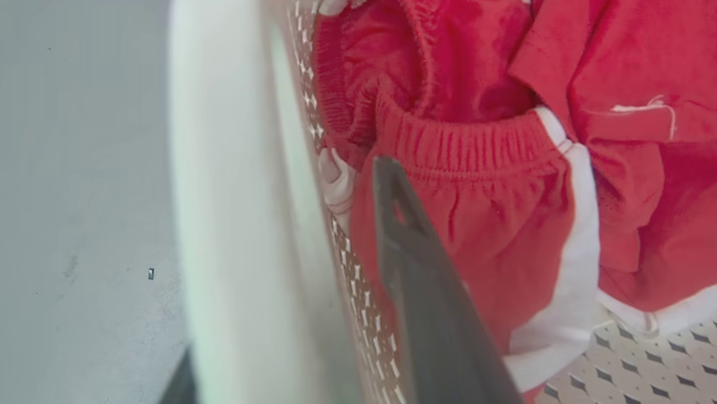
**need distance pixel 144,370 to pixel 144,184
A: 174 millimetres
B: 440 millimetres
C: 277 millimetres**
A

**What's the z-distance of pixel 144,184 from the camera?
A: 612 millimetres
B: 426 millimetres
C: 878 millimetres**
B

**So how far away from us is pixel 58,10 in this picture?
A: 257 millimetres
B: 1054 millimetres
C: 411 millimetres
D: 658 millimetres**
C

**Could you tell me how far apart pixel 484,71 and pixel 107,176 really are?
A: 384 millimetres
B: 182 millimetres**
A

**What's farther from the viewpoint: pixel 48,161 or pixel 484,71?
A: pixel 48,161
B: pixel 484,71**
A

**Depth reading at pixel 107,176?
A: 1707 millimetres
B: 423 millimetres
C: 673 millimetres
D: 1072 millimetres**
B

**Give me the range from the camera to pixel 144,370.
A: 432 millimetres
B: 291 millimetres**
A

